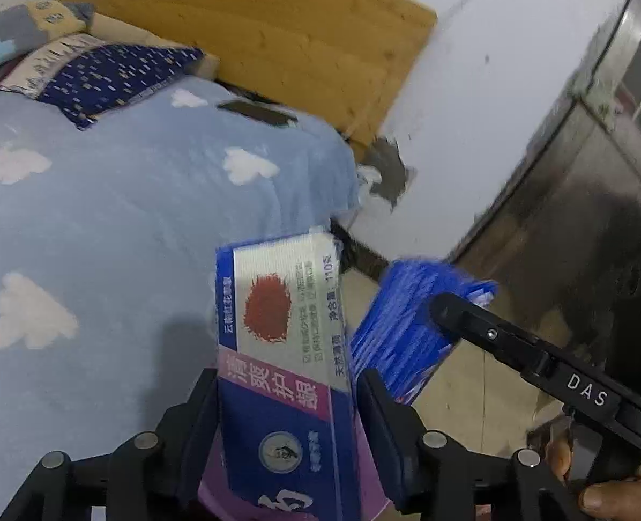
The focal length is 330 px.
1. How far is the dark phone at [258, 112] from where the picture was taken? (in millimeters)
618
2. Please report the distance between the lens and the purple bin at [233, 513]. (in millimeters)
179
3. What distance separates the wooden headboard at [266, 35] from the dark phone at [258, 112]? (in millimeters)
256
